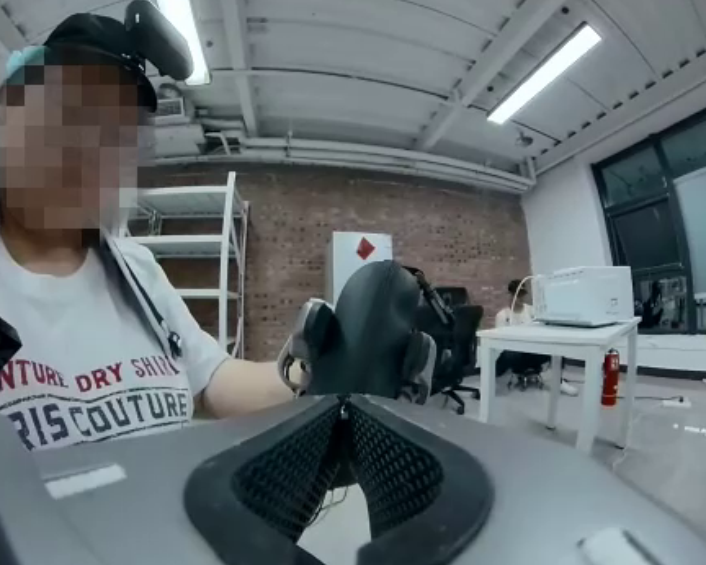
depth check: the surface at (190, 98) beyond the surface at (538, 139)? Nope
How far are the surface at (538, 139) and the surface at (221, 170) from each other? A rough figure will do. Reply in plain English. roughly 3.9 meters
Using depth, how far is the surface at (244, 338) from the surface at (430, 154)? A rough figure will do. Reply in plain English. That's roughly 3.1 meters.
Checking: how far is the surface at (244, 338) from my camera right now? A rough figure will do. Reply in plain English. It's about 2.3 meters away.
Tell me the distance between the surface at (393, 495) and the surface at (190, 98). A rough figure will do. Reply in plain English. Looks like 2.9 meters.
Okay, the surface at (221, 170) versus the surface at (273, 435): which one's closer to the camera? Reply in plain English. the surface at (273, 435)
